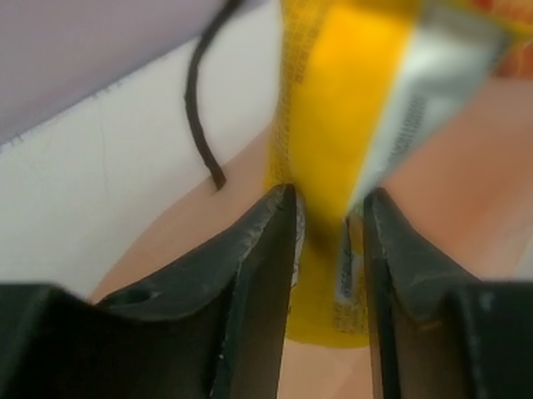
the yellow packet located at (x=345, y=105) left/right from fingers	right 0.005 m
